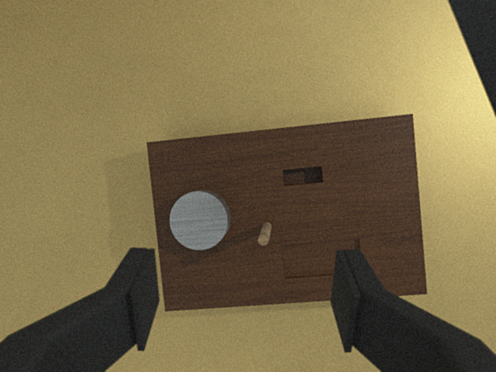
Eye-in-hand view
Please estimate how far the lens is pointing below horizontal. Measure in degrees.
84 degrees
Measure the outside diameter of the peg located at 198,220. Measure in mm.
45 millimeters
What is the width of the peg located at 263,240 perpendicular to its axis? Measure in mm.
7 millimeters
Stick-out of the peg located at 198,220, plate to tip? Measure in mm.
17 millimeters
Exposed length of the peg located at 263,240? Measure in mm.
57 millimeters
